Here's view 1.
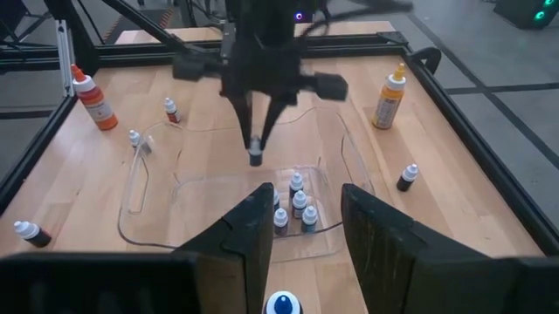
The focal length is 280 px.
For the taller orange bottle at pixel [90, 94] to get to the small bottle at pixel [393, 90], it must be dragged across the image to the right.
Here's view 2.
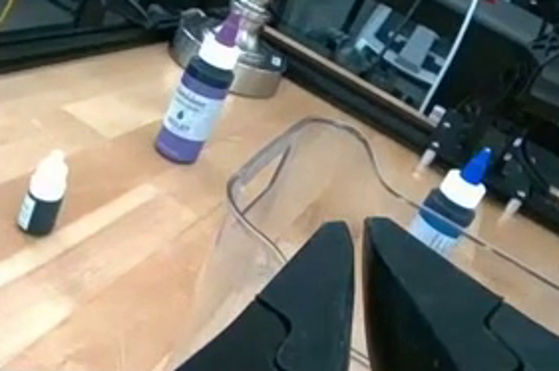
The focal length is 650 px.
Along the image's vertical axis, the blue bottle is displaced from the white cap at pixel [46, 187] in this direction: up.
